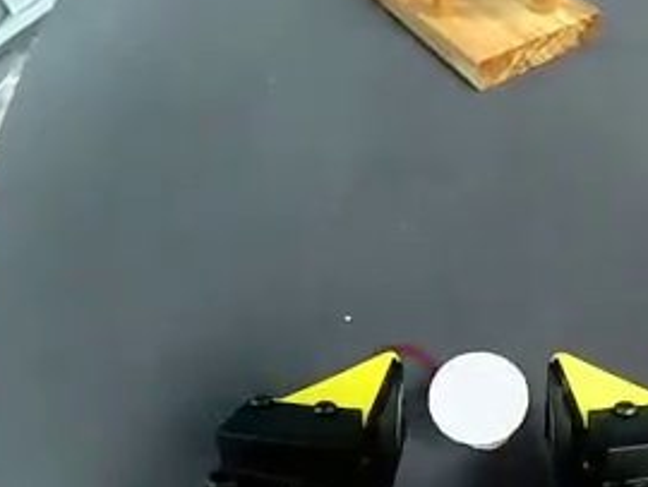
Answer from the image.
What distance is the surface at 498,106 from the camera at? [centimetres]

It's 18.7cm away.

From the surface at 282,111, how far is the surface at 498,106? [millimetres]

Close to 99mm.

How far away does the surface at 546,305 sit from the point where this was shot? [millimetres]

It's about 134mm away.

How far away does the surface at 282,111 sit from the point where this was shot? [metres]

The camera is 0.230m from the surface at 282,111.

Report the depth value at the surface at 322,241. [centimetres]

17.7cm, roughly.

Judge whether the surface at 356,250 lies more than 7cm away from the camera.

yes

